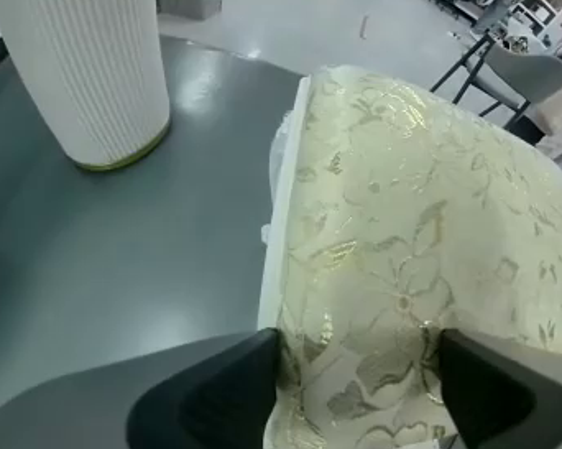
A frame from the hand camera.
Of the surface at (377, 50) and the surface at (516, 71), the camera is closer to the surface at (516, 71).
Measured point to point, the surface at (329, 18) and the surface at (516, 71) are 161.9 cm apart.
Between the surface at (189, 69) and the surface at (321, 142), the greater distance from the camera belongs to the surface at (189, 69).
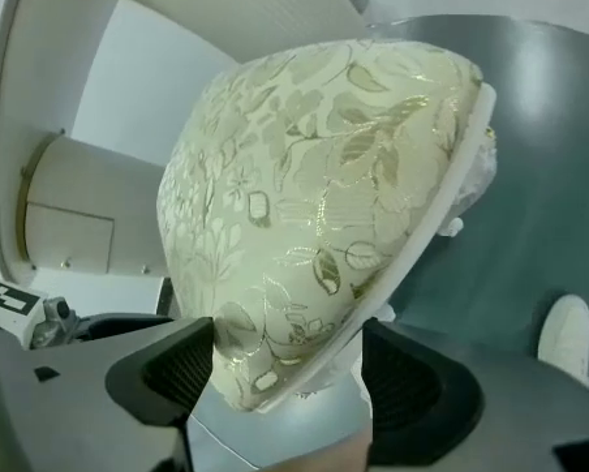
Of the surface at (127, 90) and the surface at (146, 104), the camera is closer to the surface at (127, 90).
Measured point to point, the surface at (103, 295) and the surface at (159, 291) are 37.6 cm apart.
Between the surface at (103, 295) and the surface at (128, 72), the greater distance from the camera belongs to the surface at (103, 295).
